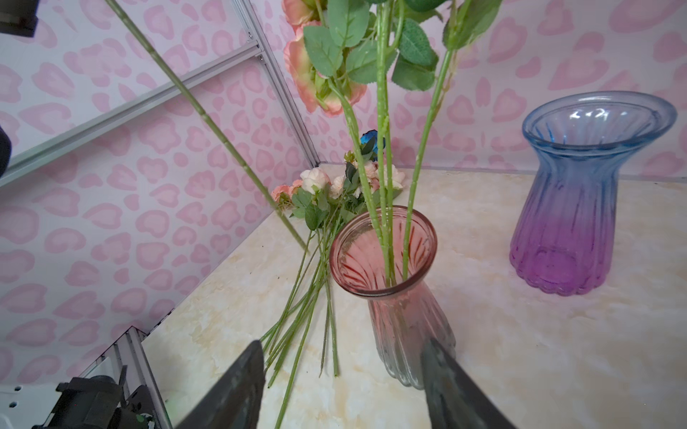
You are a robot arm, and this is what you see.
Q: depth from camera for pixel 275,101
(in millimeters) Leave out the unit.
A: 819
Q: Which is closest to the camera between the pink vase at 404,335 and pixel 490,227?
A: pink vase at 404,335
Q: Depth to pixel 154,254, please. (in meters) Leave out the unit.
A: 0.641
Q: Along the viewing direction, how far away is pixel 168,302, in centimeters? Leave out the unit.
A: 68.3
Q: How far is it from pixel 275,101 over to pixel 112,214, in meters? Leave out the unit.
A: 0.543
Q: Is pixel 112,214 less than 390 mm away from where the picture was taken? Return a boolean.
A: False
